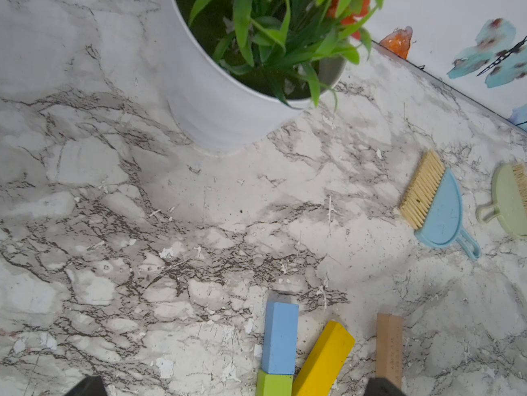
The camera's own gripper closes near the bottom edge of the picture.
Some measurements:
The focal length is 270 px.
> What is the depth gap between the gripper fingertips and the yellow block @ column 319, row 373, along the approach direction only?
Looking down the gripper's axis, the fingertips are behind the yellow block @ column 319, row 373 by 11.7cm.
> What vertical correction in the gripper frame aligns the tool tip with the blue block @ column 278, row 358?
The up/down move of the end effector in its own frame that lines it up with the blue block @ column 278, row 358 is 12.1cm down.
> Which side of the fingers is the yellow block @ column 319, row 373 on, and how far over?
In the left-right direction, the yellow block @ column 319, row 373 is displaced from the claw by 8.4cm right.
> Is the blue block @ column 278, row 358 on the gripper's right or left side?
From the hand's current position, the blue block @ column 278, row 358 is to the right.
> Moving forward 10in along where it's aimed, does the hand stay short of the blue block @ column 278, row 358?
No.
